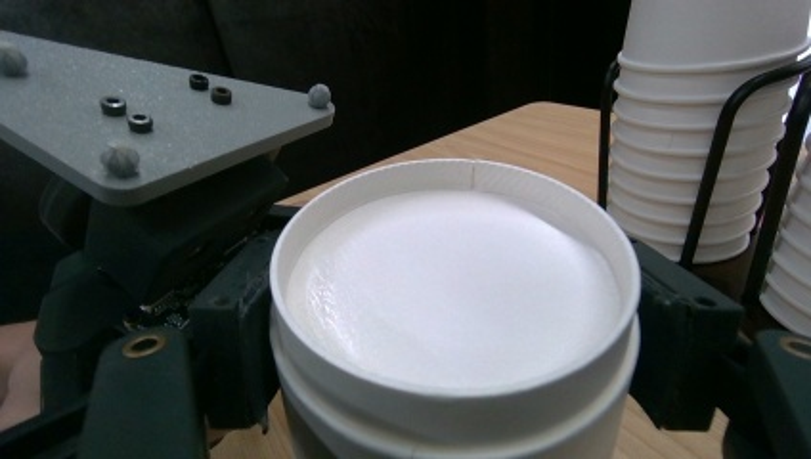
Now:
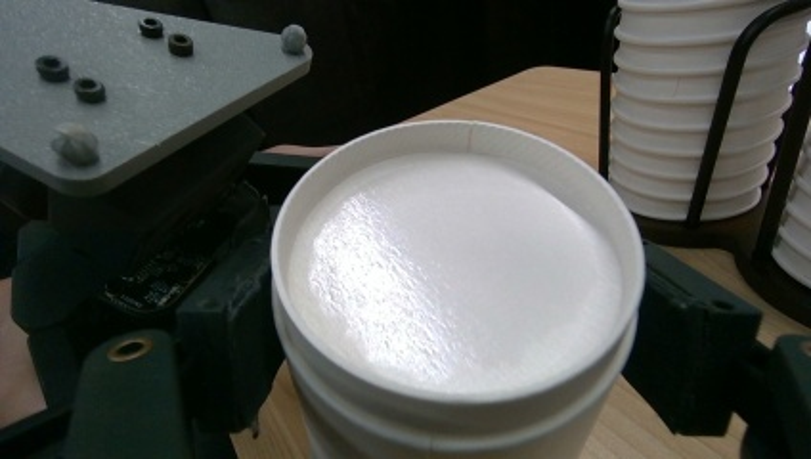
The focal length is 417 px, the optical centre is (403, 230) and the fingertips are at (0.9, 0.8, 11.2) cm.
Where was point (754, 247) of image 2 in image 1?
[743, 291]
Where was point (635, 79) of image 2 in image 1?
[633, 129]
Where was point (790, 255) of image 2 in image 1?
[776, 300]
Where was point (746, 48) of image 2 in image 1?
[735, 110]
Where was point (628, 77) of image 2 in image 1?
[626, 127]
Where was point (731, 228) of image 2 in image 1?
[722, 272]
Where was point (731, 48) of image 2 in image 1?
[721, 109]
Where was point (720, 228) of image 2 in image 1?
[711, 271]
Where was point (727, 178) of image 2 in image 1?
[718, 225]
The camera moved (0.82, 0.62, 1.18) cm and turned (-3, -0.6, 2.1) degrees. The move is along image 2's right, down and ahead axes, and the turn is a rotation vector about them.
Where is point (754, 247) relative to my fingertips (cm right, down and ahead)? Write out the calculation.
In image 1: (743, 291)
Lens distortion: small
Corrected for the turn = (743, 291) rotated by (3, 0.6, -2.1) degrees = (750, 257)
Disparity in y = 257 - 247 = 10 px
Pixels from centre = 257 - 230 = 27 px
Depth = (focal length * move down - pixels from centre * move ahead) / disparity = (417 * 0.62 - 27 * 1.18) / 10 = (258.54 - 31.86) / 10 = 226.68 / 10 = 22.7 cm
Right of the camera ≈ 19.4 cm
Down from the camera ≈ 0.9 cm
Offset = (right, down, depth) - fingertips = (19.4, 0.9, 22.7) - (0.9, 0.8, 11.2) = (18.5, 0.1, 11.5) cm
Is that point where the fingertips would close? no
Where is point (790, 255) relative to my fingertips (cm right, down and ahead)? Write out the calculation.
In image 1: (776, 300)
Lens distortion: small, but the parallax is too slight for a reliable depth
Estimated depth ≈ 19.9 cm
Right of the camera ≈ 18.7 cm
Down from the camera ≈ 1.2 cm
Offset = (right, down, depth) - fingertips = (18.7, 1.2, 19.9) - (0.9, 0.8, 11.2) = (17.8, 0.4, 8.7) cm
Is that point where the fingertips would close? no
